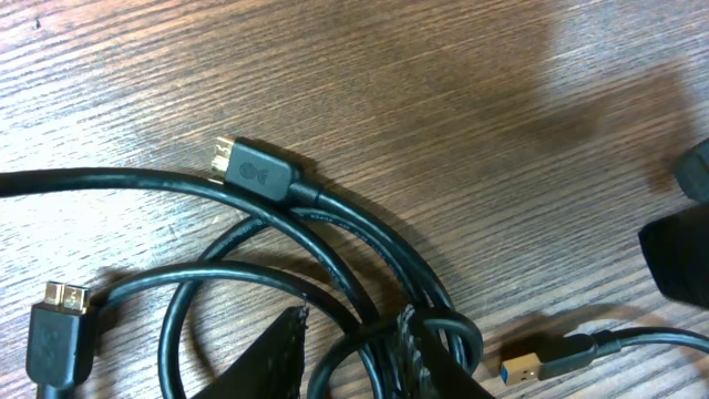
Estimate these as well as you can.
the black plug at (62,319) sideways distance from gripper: Left: 8.2 centimeters
